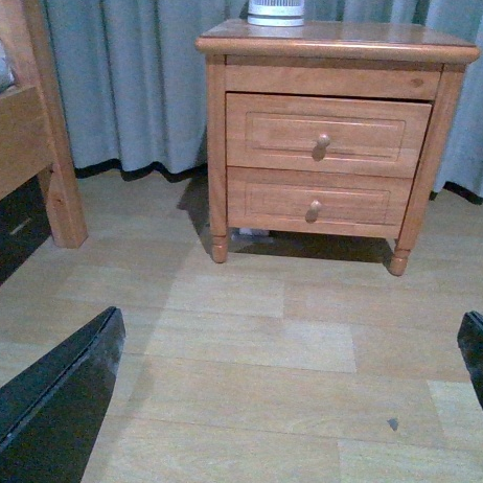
From the viewpoint of this photo, the drawer @ column 325, row 135 is 78.0 centimeters away.
The breadth of the drawer @ column 325, row 135 is about 13.7 centimeters.
Measured along its longest side, the drawer @ column 325, row 135 is about 36.2 centimeters.
The camera is separated from the large white ribbed appliance by 82.2 centimeters.
